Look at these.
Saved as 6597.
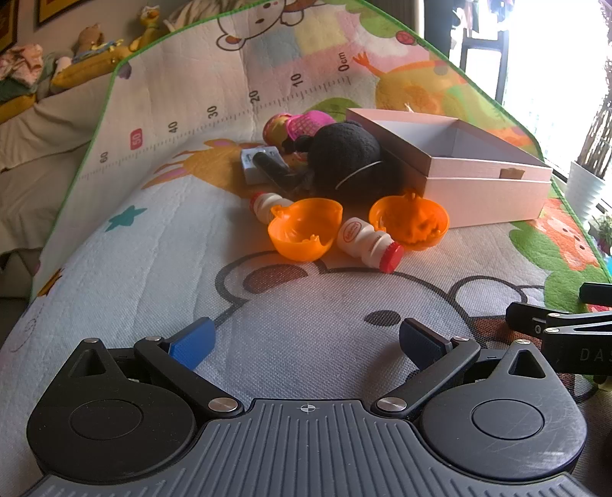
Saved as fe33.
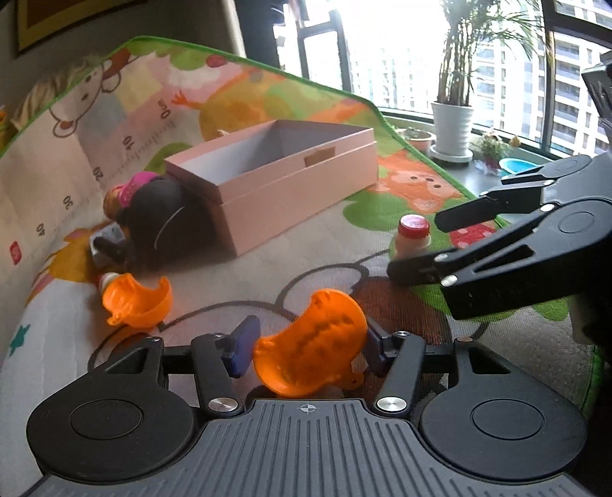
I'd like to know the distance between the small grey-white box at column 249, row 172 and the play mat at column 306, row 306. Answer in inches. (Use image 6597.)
The distance is about 7in.
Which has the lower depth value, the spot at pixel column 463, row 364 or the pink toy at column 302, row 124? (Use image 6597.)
That's the spot at pixel column 463, row 364.
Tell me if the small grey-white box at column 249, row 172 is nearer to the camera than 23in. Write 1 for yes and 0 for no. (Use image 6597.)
1
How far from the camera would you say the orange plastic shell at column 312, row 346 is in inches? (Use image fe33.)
The orange plastic shell at column 312, row 346 sits about 5in away.
